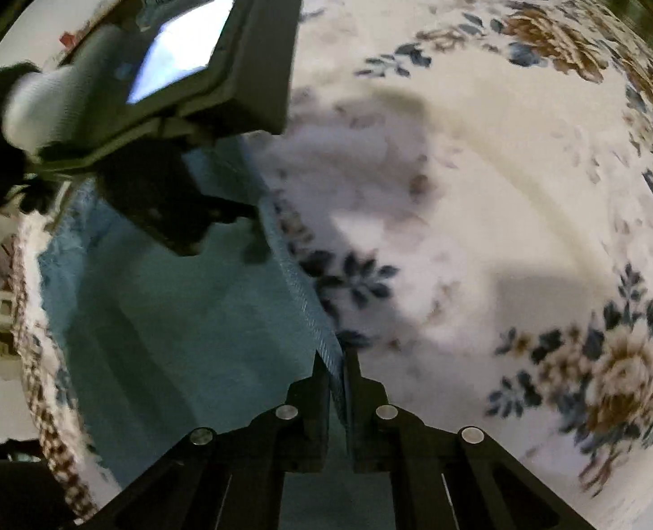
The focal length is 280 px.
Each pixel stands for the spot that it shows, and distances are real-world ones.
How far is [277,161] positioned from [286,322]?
3.85 inches

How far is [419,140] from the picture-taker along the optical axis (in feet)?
0.47

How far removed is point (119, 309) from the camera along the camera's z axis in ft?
0.50

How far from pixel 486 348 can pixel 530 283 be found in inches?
1.56

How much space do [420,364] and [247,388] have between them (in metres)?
0.09

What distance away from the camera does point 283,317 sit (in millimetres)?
136

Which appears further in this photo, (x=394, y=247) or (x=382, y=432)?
(x=394, y=247)

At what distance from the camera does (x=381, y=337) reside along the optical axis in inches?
5.06

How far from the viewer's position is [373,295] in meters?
0.13

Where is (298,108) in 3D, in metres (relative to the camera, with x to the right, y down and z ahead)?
(-0.020, -0.109, 0.170)

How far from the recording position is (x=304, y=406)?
0.07 meters

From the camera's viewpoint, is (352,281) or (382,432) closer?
(382,432)

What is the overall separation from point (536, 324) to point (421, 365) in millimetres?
63

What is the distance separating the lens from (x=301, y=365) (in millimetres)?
129

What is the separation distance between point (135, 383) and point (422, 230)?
19.4cm

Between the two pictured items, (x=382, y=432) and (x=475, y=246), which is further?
(x=475, y=246)

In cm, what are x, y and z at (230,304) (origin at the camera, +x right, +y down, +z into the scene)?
(-5.1, 2.0, 14.1)

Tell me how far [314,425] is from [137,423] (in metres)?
0.15

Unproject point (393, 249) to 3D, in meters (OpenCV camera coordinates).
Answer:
(0.033, -0.008, 0.135)

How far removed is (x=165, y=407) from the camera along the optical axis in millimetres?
130

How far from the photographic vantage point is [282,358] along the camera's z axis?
0.13 meters
